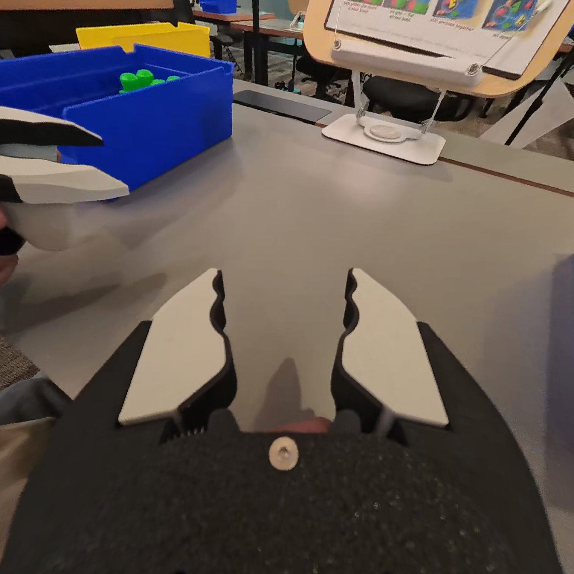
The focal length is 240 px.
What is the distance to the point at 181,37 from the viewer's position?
0.558 m

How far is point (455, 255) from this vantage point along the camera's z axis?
283 millimetres

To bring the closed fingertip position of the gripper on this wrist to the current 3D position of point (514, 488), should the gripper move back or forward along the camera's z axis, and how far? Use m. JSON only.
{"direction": "back", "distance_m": 0.096}

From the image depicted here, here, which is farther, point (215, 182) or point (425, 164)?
point (425, 164)

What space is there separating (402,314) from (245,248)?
206 mm

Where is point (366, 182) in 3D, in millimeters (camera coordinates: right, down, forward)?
(124, -163, 377)

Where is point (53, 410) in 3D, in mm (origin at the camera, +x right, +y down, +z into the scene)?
(-274, 144, 282)

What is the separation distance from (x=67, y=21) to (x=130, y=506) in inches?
36.23

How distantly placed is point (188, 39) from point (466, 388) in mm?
853

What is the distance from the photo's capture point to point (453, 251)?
0.942 feet

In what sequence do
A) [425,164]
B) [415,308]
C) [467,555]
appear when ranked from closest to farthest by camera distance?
[467,555], [415,308], [425,164]

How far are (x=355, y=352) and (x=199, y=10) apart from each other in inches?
144.13

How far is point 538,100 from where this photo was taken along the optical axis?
1.296m

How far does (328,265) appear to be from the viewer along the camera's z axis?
0.857ft

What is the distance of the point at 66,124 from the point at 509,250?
46.1 centimetres

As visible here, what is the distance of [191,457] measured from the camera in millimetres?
48

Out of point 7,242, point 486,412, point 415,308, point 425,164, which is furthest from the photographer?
point 425,164

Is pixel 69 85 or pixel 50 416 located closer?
pixel 50 416

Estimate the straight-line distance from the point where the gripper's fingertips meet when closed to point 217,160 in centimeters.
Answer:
33.8

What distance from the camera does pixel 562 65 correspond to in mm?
1161

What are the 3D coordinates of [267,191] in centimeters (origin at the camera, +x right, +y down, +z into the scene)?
(-2.9, -13.7, 34.5)

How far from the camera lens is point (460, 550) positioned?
0.125 ft

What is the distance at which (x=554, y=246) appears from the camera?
0.999 ft

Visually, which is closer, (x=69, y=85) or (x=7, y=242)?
(x=7, y=242)

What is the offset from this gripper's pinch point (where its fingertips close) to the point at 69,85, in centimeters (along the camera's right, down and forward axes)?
(-33.2, -29.8, 22.5)

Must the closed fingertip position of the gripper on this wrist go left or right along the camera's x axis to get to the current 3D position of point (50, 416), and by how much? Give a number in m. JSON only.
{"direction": "left", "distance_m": 0.269}

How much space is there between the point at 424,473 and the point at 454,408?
23 mm
